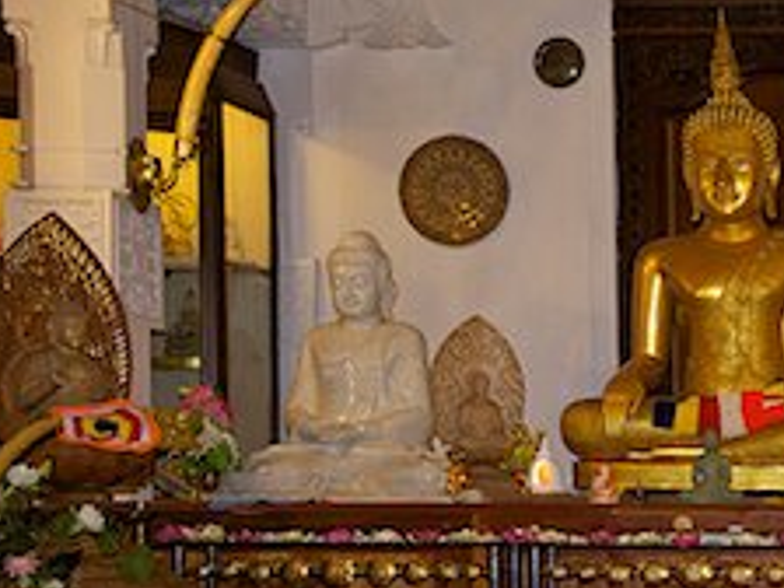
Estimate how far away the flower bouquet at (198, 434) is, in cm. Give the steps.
Edges: (198, 384), (198, 498)
True span ≈ 30.3 cm
Span in the image = 498 - 384 = 114 px
Focal length ≈ 2550 px
Distance from the camera = focal length * true span / span in the image = 2550 * 30.3 / 114 = 677.8 cm
